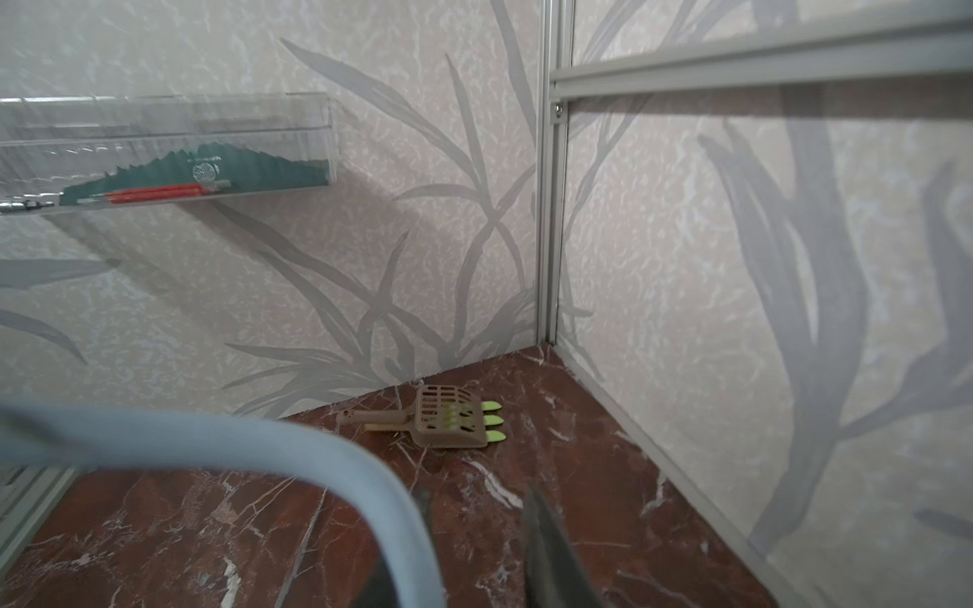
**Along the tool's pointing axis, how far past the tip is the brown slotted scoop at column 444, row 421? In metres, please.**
0.273 metres

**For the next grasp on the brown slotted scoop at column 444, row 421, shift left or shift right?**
left

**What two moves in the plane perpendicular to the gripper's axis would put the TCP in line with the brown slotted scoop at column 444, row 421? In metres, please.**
0.044 metres left / 0.235 metres down

